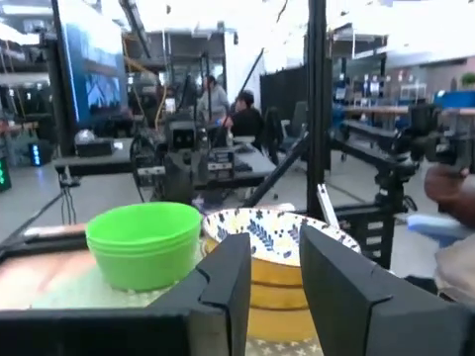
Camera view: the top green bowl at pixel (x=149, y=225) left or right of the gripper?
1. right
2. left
2
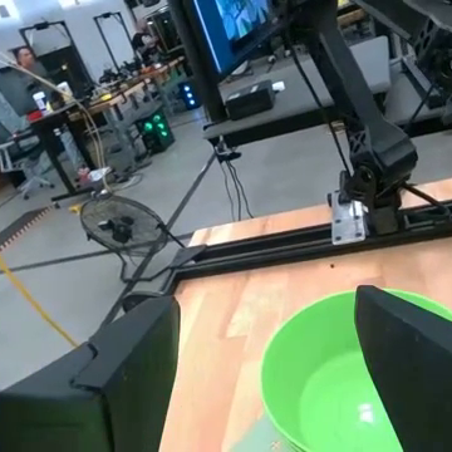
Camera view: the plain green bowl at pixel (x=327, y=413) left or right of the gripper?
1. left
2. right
2
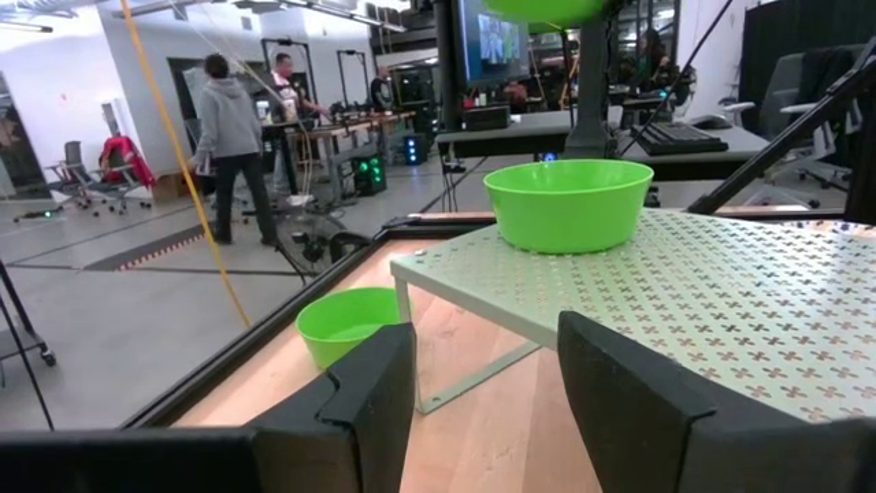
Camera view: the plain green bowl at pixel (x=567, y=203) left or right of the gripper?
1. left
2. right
2
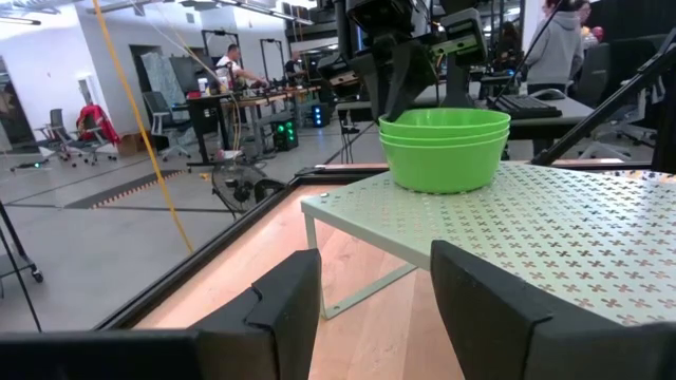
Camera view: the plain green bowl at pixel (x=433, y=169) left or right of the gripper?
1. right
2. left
1
